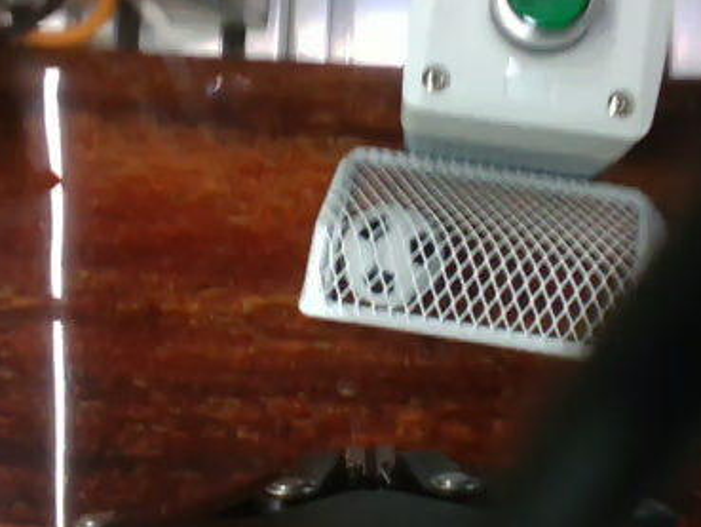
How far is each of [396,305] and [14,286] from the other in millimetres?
152

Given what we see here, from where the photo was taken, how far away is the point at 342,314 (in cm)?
24.5

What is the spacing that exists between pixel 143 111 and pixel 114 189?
1.21 inches

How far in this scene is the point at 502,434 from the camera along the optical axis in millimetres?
305

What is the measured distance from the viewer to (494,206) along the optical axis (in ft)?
0.946

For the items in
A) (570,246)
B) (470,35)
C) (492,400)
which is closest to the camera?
(470,35)

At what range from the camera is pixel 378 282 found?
252mm

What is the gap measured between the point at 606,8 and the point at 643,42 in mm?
14

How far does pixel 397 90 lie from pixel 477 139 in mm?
58

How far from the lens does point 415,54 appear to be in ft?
0.792

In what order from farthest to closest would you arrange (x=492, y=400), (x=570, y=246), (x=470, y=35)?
(x=492, y=400) > (x=570, y=246) > (x=470, y=35)

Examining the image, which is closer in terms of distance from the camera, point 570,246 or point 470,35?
point 470,35

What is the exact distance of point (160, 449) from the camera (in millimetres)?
311

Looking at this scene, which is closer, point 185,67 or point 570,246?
point 570,246

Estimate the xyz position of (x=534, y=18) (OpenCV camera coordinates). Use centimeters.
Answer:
(5.0, -6.7, 22.9)

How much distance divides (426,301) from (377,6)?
0.127 metres

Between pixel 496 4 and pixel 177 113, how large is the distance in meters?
0.136

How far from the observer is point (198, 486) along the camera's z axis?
310 millimetres

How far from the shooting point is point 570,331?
251 mm

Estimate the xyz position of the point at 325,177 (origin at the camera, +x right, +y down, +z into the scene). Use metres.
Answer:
(-0.009, -0.031, 0.314)

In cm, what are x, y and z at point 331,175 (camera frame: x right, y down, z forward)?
(-0.7, -3.2, 31.4)

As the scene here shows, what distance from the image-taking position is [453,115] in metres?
0.244
